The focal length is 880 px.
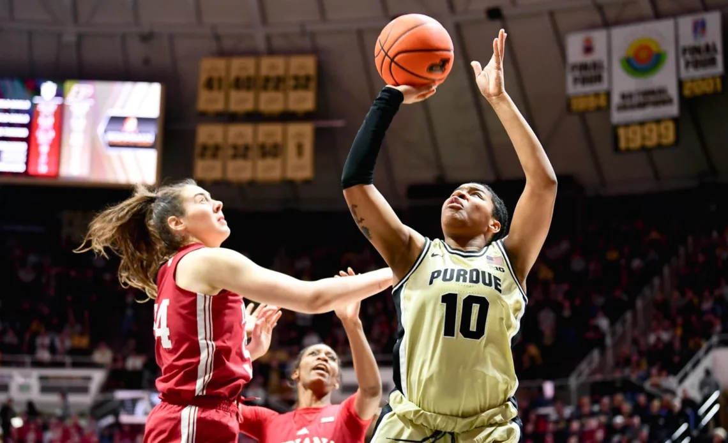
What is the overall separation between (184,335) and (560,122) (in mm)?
17666

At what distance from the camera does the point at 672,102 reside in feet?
53.9

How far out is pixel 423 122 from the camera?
20.9 metres

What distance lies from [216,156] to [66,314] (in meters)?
4.92

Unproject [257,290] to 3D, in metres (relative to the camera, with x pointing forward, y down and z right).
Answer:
(3.53, 0.27, -0.43)

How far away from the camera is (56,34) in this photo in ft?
68.5

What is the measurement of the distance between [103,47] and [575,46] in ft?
36.4

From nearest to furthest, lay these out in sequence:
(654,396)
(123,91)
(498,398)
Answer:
(498,398) → (654,396) → (123,91)

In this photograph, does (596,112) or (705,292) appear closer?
(705,292)

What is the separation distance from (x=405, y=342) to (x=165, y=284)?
1.09 metres

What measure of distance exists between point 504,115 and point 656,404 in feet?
32.8

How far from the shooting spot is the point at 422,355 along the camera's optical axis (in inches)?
134

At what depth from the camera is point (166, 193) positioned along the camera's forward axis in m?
4.09

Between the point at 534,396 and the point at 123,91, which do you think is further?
the point at 123,91

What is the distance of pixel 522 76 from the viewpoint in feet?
65.3

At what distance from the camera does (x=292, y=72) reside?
19828 millimetres

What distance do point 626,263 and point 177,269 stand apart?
1653cm

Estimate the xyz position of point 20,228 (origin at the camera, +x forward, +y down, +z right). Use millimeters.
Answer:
(22828, 173, -8872)

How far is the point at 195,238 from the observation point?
4008 millimetres

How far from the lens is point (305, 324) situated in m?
19.3

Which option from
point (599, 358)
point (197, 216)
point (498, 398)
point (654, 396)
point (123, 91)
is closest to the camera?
point (498, 398)

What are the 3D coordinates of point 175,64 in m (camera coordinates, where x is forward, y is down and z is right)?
(21.28, -3.77, -4.52)

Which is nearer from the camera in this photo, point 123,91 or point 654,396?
point 654,396
